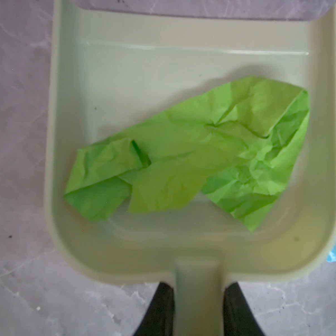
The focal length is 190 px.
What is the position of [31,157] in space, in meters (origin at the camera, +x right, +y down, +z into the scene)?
(-0.079, -0.006, 0.127)

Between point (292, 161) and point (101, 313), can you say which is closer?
point (292, 161)

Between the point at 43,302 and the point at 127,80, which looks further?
the point at 43,302

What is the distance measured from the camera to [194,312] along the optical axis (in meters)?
0.072

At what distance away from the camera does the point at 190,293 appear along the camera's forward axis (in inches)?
2.86

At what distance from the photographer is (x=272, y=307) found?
12.4cm

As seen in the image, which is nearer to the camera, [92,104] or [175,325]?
[175,325]

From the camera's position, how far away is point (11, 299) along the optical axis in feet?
0.485

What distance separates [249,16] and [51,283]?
0.197 metres

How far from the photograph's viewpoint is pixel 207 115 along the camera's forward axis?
0.084 metres

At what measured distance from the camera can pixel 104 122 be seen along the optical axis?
100mm

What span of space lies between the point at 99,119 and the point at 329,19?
11.8 cm

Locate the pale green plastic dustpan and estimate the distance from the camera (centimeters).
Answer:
(122,66), 9.8 centimeters

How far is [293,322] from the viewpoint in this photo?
0.124m

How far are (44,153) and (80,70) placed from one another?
0.179ft

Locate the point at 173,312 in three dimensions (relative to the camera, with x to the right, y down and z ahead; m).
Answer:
(0.003, 0.053, 0.076)

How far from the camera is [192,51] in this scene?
0.310 ft

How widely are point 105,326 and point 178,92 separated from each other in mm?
155
